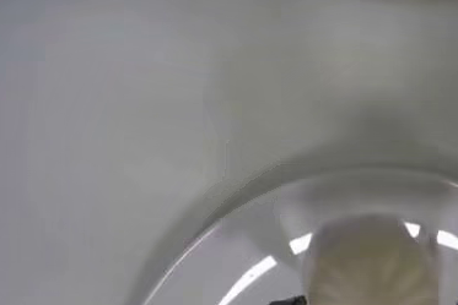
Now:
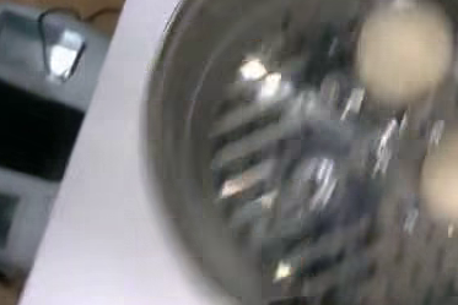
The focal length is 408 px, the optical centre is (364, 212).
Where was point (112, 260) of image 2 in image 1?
[51, 11]
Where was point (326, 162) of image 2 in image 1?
out of view
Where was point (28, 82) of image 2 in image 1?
out of view
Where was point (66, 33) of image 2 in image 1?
out of view
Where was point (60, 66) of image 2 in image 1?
out of view
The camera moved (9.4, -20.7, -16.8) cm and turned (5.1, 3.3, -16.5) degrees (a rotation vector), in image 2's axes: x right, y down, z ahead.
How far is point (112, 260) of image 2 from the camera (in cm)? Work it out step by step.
In image 1: (51, 11)
Lens distortion: small
Corrected for the turn = (51, 11) rotated by (-5.1, -3.3, 16.5) degrees = (95, -35)
Parallax in y = -35 − 260 = -295 px
Pixels from centre = -35 − 212 = -247 px
Depth = (focal length × move down − pixels from centre × move ahead) / parallax = (408 × (-20.7) − (-247) × (-16.8)) / (-295) = (-8445.6 − 4149.6) / (-295) = -12595.2 / (-295) = 42.7 cm
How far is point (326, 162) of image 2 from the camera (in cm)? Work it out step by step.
In image 1: out of view, so can't triangulate
Estimated depth ≈ 31.7 cm
